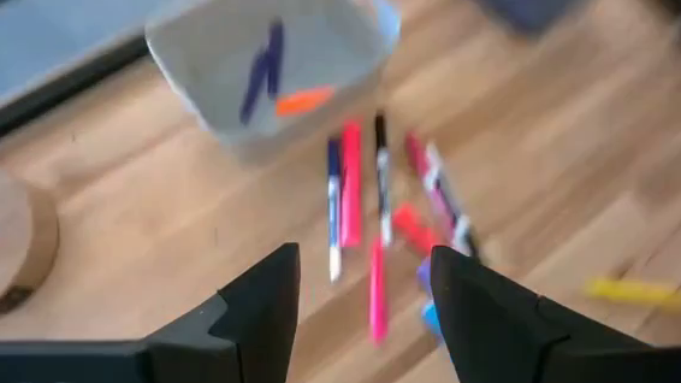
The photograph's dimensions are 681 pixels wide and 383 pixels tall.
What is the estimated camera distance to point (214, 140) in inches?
15.38

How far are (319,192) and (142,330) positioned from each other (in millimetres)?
200

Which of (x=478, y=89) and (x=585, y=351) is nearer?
(x=585, y=351)

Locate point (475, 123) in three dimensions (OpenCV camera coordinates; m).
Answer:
(0.140, -0.070, 0.405)

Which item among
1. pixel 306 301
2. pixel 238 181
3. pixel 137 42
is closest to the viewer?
pixel 306 301

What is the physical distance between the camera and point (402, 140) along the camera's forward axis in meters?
0.397

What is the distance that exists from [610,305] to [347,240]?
0.250m

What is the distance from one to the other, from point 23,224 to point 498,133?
1.475 feet

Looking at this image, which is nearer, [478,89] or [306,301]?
[306,301]

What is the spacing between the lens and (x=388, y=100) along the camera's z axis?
41.0 centimetres

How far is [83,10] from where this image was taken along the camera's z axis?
148.0cm

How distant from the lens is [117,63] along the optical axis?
40.4cm

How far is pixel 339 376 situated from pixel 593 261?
0.260 metres

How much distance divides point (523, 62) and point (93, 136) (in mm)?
460

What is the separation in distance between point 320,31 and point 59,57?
4.760 feet

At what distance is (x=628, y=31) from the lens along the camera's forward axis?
443 millimetres

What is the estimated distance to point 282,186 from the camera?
379mm

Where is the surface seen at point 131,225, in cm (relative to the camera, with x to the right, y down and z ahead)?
(-19.7, 3.2, 36.3)

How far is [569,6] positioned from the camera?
17.19 inches

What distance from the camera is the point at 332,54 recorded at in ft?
1.379

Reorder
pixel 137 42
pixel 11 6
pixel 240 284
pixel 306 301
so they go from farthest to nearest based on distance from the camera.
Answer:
pixel 11 6
pixel 137 42
pixel 306 301
pixel 240 284

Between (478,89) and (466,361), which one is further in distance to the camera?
(478,89)

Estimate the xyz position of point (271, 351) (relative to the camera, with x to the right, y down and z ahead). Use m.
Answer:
(-0.013, 0.031, 0.074)
